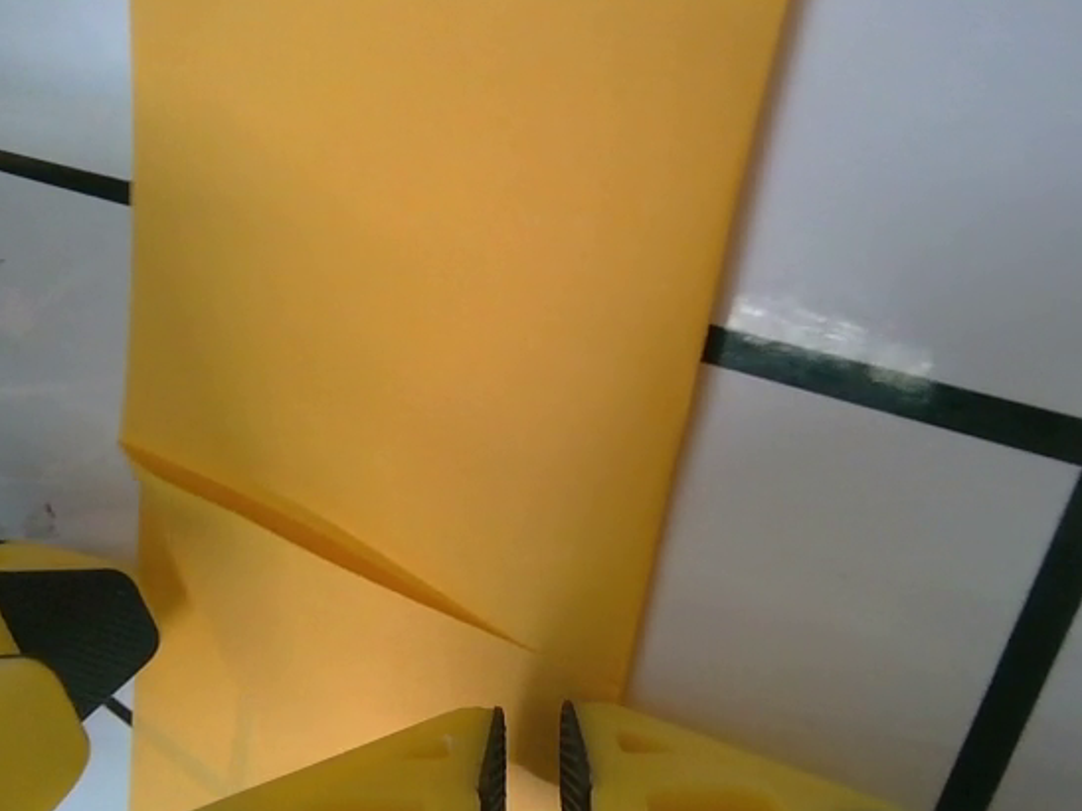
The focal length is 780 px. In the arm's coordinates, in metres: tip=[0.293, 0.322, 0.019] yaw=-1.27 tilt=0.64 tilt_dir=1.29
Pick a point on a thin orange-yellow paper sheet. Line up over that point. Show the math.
Thin orange-yellow paper sheet: pixel (436, 200)
Going straight down, the gripper lands at: (562, 723)
Error right in the picture ≈ -0.015 m
Error up in the picture ≈ 0.065 m
Picture right, in the arm's axes = (cos(yaw), sin(yaw)) = (cos(-1.27), sin(-1.27)) = (0.296, -0.955)
Picture up, in the arm's axes = (-sin(yaw), cos(yaw)) = (0.955, 0.296)
Move = error right × picture right + error up × picture up = -0.015 × (0.296, -0.955) + 0.065 × (0.955, 0.296) = (0.058, 0.034) m
Target = tip + move = (0.293, 0.322) + (0.058, 0.034) = (0.351, 0.356) m
Distance to move = √(0.058² + 0.034²) = 0.067 m
Lined up already (within 0.02 m)? 0.067 ≥ 0.02, so no
